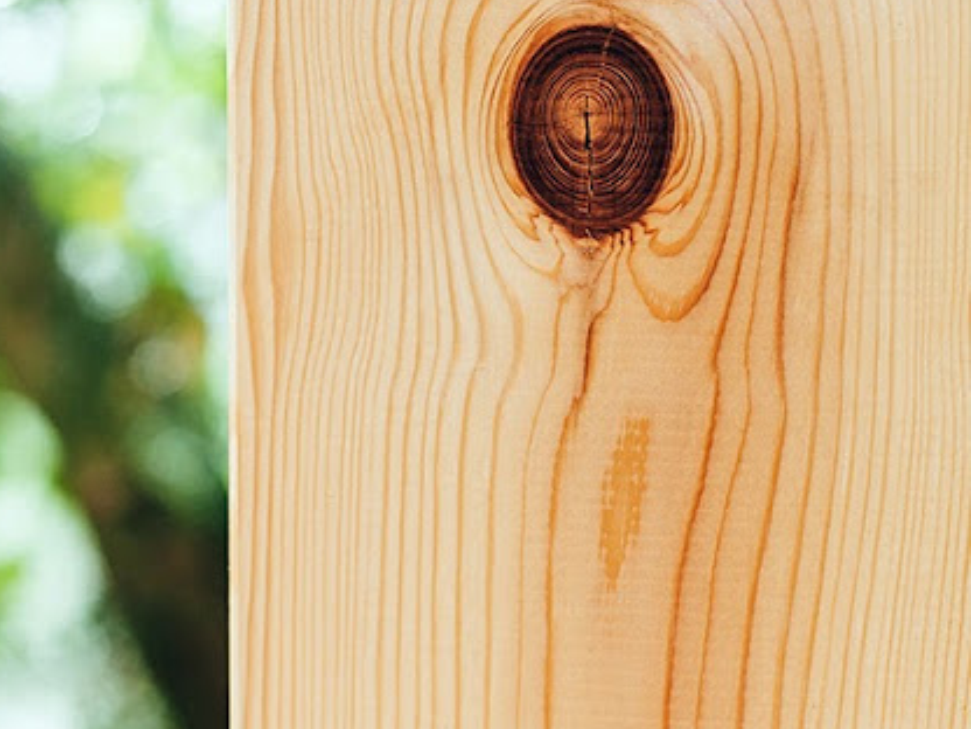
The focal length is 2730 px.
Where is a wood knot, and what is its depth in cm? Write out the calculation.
Position in the image: (591, 129)
Opposite edges: (587, 26), (596, 237)
Apparent size = √((596 - 587)² + (237 - 26)²) = 211 px
Physical size ≈ 2.8 cm
Distance from the camera = focal length · physical size / apparent size = 2730 · 2.8 / 211 = 36.2 cm
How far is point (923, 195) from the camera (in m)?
0.36
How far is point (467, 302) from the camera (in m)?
0.36
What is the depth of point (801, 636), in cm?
35.7
